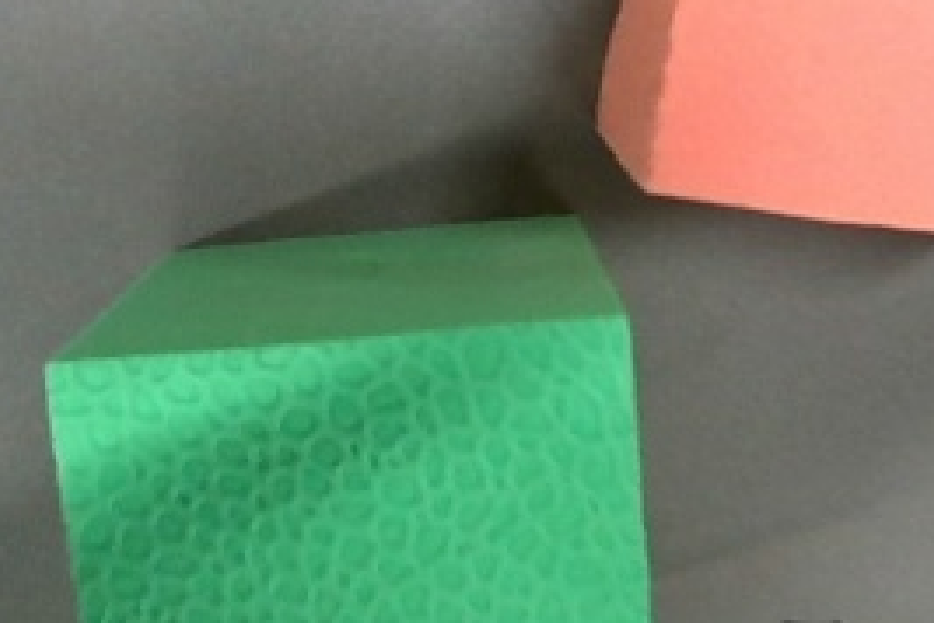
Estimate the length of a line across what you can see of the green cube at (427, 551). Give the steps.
Physical size ≈ 5.8 cm
Edge pixels: (75, 580), (643, 534)
Apparent size = √((643 − 75)² + (580 − 534)²) = 570 px
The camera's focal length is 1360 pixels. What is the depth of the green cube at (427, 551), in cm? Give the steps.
Depth = focal length × physical size / apparent size = 1360 × 5.8 / 570 = 13.8 cm
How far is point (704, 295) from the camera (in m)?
0.199
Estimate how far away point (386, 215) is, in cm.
19.7
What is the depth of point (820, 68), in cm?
13.8
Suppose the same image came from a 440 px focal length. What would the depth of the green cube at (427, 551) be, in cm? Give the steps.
Depth = focal length × physical size / apparent size = 440 × 5.8 / 570 = 4.5 cm
